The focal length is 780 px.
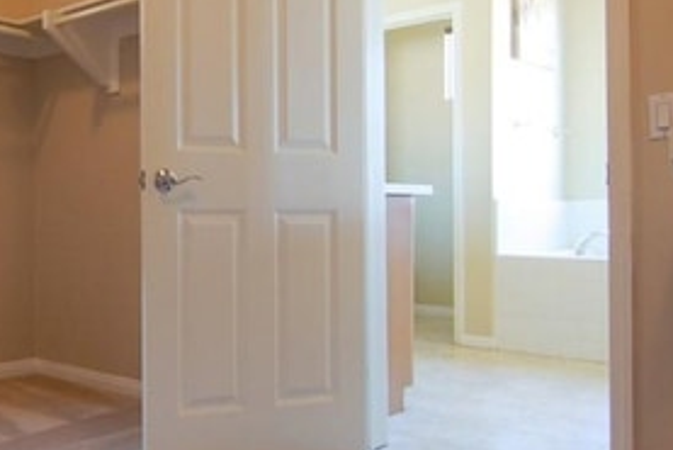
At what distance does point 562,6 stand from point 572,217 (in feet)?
5.17

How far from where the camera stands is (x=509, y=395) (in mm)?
3752

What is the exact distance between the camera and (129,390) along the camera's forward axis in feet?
11.2

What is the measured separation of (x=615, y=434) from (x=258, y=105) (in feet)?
4.52

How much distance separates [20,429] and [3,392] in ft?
2.05

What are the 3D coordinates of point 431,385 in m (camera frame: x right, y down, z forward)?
(0.42, 0.76, 3.92)

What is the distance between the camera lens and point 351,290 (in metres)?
2.72

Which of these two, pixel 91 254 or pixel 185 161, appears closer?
pixel 185 161

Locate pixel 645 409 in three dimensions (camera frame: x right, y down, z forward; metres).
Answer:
(0.79, 0.48, 2.29)

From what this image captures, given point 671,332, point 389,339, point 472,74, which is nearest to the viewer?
point 671,332

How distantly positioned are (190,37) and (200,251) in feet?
2.22

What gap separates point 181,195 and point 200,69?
407mm

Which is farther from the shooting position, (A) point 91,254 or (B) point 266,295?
(A) point 91,254

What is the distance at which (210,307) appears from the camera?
8.05 ft

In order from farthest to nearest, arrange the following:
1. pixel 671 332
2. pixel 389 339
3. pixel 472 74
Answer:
pixel 472 74
pixel 389 339
pixel 671 332

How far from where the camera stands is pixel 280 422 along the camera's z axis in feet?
8.47

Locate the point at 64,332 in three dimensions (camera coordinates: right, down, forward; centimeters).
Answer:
(-134, 53, 370)

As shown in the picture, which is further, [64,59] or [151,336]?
[64,59]

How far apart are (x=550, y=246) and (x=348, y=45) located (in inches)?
135

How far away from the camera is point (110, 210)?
11.4 feet

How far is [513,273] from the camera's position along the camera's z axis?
4848mm

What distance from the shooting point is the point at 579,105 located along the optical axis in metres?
6.19

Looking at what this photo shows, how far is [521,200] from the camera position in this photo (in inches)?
212
